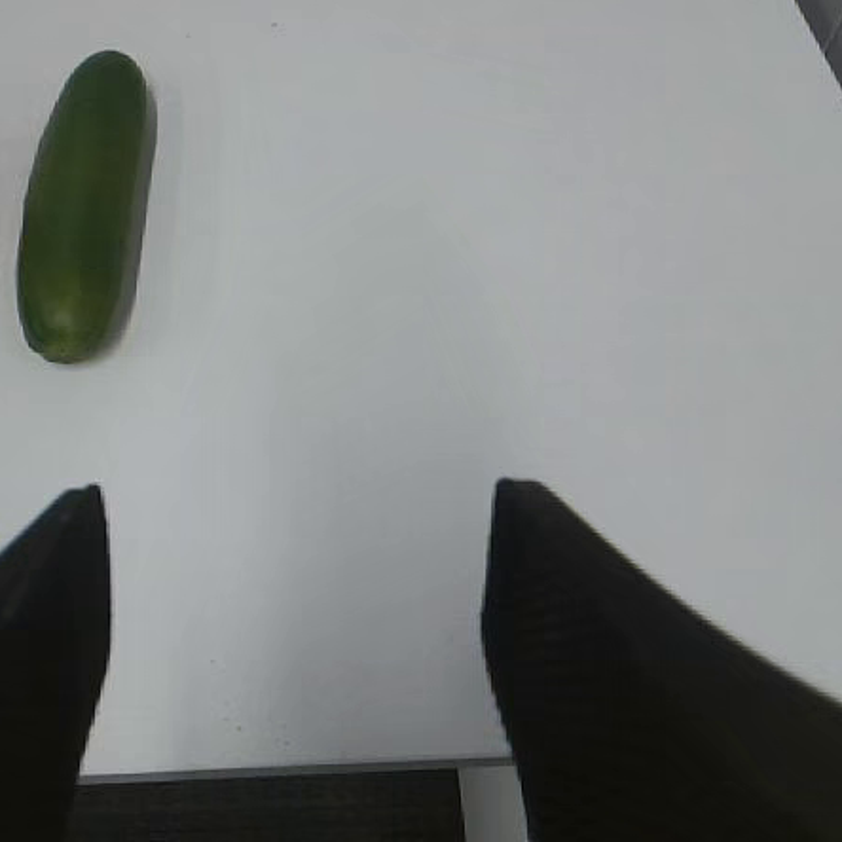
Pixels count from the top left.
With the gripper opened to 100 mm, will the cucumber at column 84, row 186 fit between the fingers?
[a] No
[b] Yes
b
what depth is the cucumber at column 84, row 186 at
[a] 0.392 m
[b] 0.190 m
a
